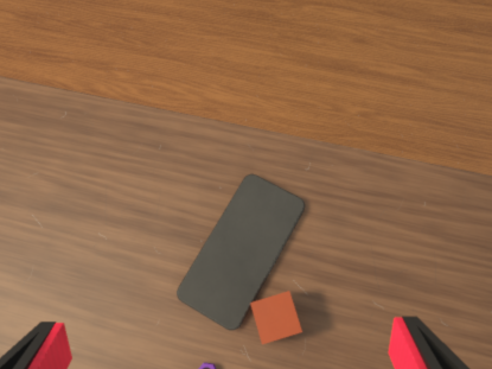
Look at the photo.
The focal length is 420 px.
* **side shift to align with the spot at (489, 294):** 23cm to the right
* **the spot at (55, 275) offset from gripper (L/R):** 19cm to the left
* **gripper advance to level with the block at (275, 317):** 21cm
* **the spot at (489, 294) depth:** 39cm
